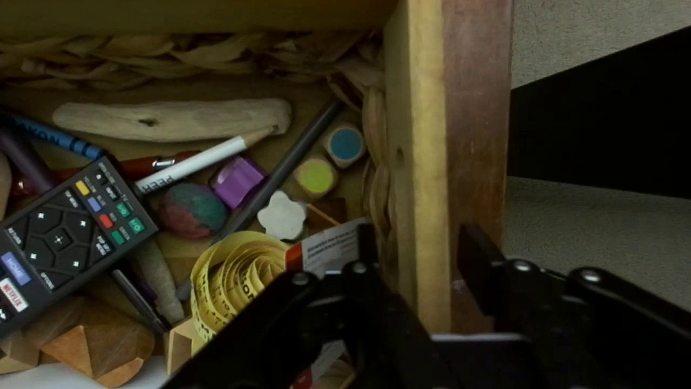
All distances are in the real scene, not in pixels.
1. Now find how far the spot at pixel <213, 51> is from the spot at pixel <263, 258>.
10.3 centimeters
2. What's the range from the camera to the spot at pixel <597, 71>?
30.1 centimeters
3. Of the spot at pixel <17, 104> and the spot at pixel <213, 51>, is the latter farther from the camera? Reply YES or NO.
NO
4. Is the spot at pixel <263, 258> at less than 30 centimeters from the camera? Reply YES or NO.
YES
5. Less than 15 centimeters from the camera: is that where the spot at pixel <211, 268> is? Reply YES or NO.
NO
6. What depth would a depth sensor at the camera report for the spot at pixel <187, 276>?
22.9 centimeters
